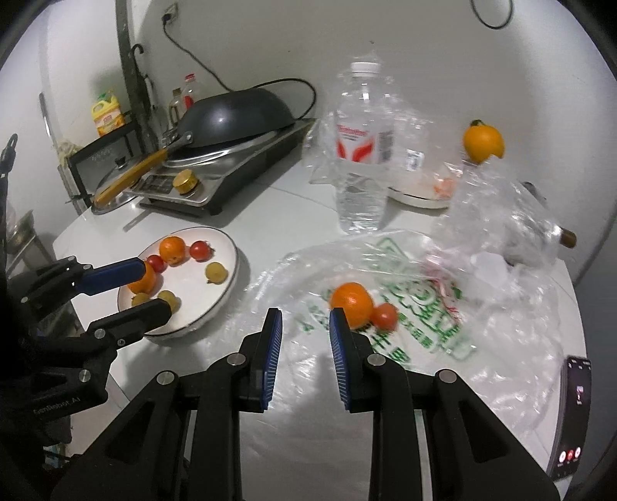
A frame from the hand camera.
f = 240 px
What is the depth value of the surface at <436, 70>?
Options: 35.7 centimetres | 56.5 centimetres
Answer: 35.7 centimetres
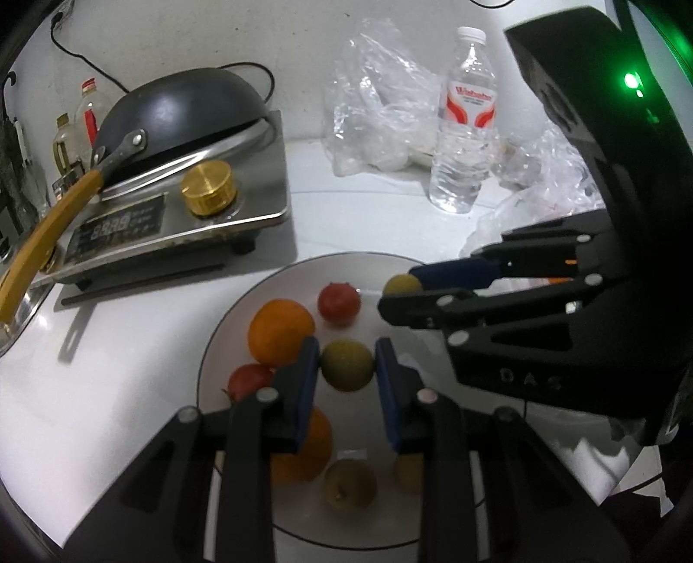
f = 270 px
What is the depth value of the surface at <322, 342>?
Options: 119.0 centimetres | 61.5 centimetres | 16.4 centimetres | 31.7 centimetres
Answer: 16.4 centimetres
